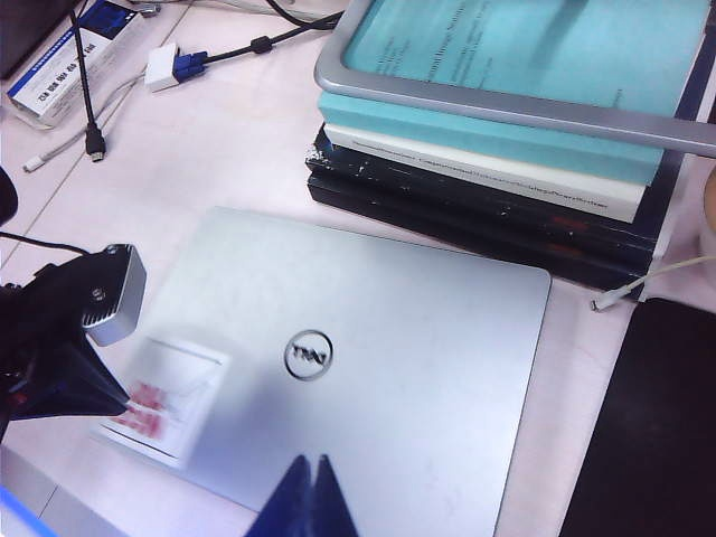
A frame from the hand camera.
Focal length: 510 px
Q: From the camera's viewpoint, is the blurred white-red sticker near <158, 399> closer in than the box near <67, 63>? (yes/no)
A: Yes.
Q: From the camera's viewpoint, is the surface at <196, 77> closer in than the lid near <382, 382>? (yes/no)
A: No.
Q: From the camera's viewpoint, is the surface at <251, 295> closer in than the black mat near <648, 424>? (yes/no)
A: No.
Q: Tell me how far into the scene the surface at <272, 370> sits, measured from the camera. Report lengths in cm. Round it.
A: Seen from the camera, the surface at <272, 370> lies at a depth of 41 centimetres.
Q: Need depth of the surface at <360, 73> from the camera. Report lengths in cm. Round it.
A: The distance from the camera to the surface at <360, 73> is 40 centimetres.
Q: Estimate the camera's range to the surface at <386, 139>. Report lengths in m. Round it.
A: Relative to the camera, the surface at <386, 139> sits at a depth of 0.41 metres.
